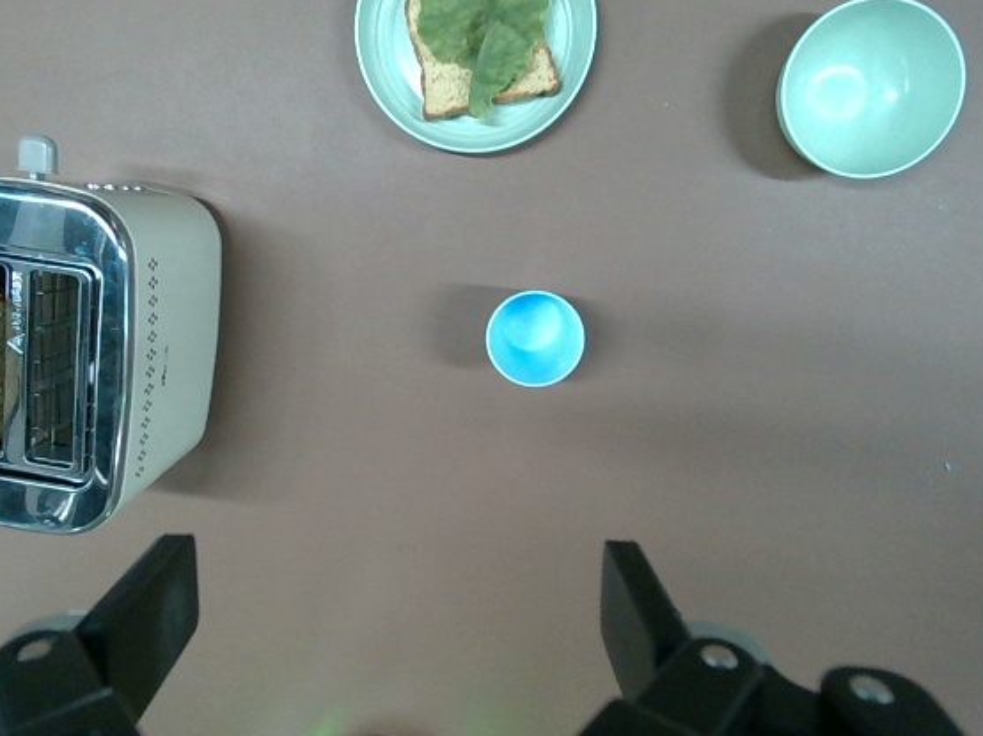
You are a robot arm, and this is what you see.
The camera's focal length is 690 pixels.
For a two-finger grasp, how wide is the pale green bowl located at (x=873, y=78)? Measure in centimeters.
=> 13.0 cm
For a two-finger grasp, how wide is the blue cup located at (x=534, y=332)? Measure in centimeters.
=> 8.6 cm
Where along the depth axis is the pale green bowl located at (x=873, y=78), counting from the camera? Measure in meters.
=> 0.558 m
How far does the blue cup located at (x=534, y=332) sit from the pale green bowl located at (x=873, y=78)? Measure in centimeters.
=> 34.7 cm
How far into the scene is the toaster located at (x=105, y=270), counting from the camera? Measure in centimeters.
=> 46.0 cm
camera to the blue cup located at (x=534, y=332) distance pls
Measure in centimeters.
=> 61.9 cm
